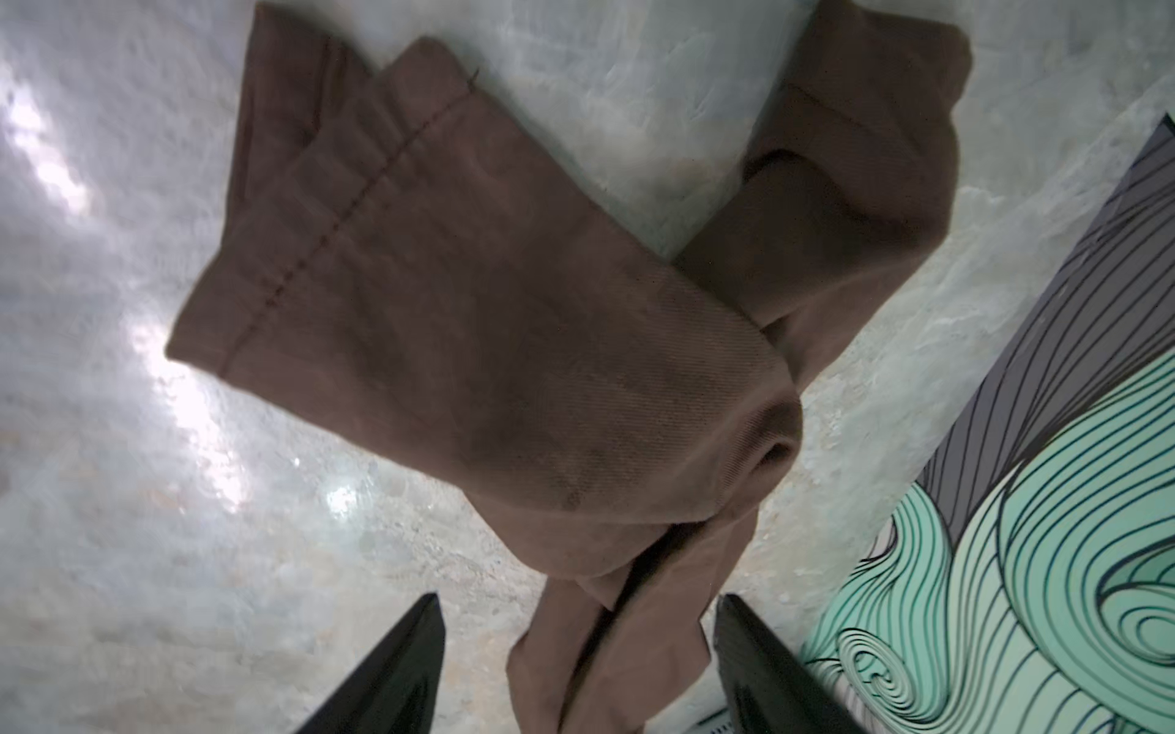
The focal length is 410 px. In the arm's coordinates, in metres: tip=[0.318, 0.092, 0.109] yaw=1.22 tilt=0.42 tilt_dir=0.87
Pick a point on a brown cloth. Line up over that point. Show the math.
Brown cloth: at (422, 296)
Going straight down, the gripper lands at: (518, 468)
Error right in the image ≈ -0.017 m
Error up in the image ≈ 0.046 m
Image right, in the arm's axes = (cos(yaw), sin(yaw)) = (cos(1.22), sin(1.22)) = (0.344, 0.939)
Image up, in the arm's axes = (-sin(yaw), cos(yaw)) = (-0.939, 0.344)
Move = error right × image right + error up × image up = -0.017 × (0.344, 0.939) + 0.046 × (-0.939, 0.344) = (-0.049, 0.000) m
Target = tip + move = (0.318, 0.092) + (-0.049, 0.000) = (0.269, 0.092) m
Length of the move = √((-0.049)² + 0.000²) = 0.049 m
Lined up before the move (within 0.02 m)? 0.049 ≥ 0.02, so no
